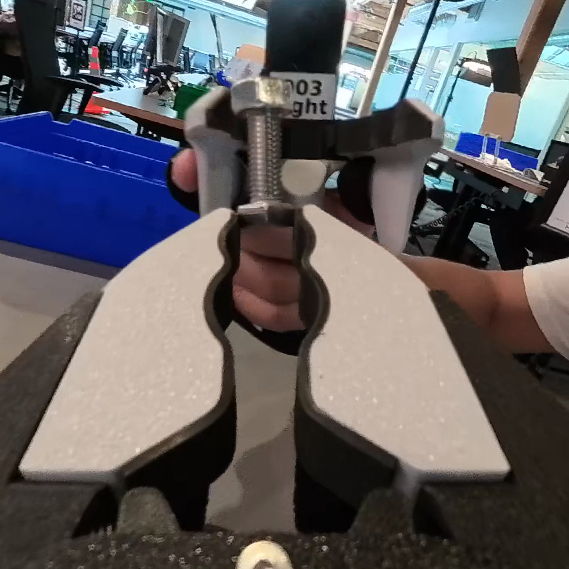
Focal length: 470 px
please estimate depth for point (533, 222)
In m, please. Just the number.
0.907

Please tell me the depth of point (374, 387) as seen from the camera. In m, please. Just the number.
0.076

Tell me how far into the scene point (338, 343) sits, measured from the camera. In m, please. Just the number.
0.084

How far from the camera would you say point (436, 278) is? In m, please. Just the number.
0.447

